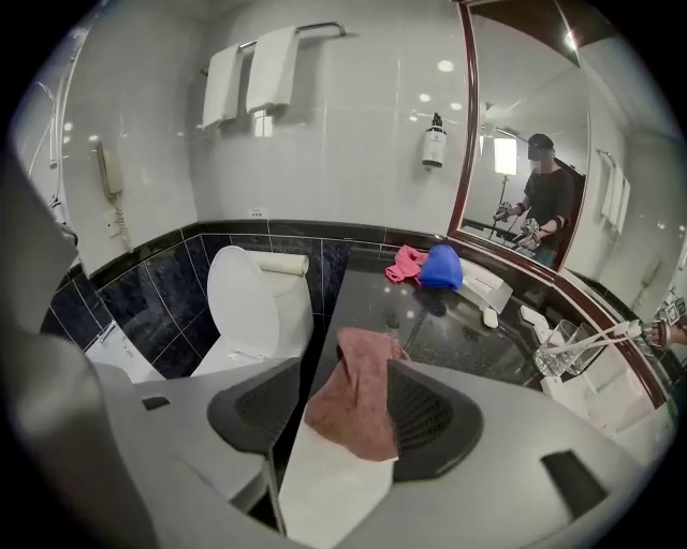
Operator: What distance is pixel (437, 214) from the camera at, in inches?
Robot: 20.0 inches.
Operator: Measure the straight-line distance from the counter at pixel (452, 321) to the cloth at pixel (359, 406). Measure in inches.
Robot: 10.4 inches.
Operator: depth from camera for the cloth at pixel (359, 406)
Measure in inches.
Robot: 5.6 inches.
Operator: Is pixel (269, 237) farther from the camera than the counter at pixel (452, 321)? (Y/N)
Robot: Y.
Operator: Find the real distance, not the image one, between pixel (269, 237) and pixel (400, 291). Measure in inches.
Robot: 22.3 inches.
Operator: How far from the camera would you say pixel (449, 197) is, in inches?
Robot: 18.5 inches.
